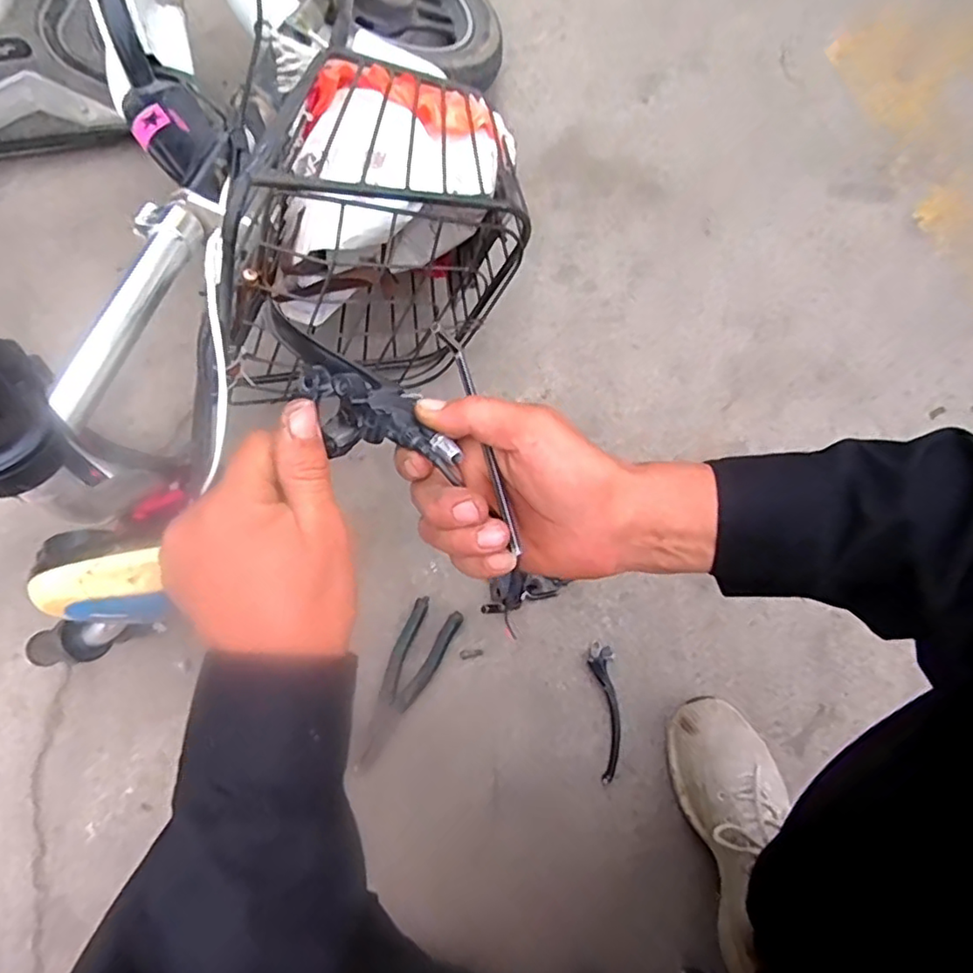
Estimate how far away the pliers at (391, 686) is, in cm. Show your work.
Edge pixels: (460, 612), (359, 770)
True span across the view ≈ 20.6 cm
Span in the image = √((460 − 359)² + (770 − 612)²) = 188 px
Focal length ≈ 620 px
Distance from the camera = focal length × true span / span in the image = 620 × 20.6 / 188 = 67.9 cm
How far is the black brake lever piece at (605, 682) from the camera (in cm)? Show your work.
Edge pixels: (597, 643), (613, 779)
True span across the view ≈ 15.0 cm
Span in the image = √((613 − 597)² + (779 − 643)²) = 137 px
Distance from the camera = focal length × true span / span in the image = 620 × 15.0 / 137 = 67.9 cm
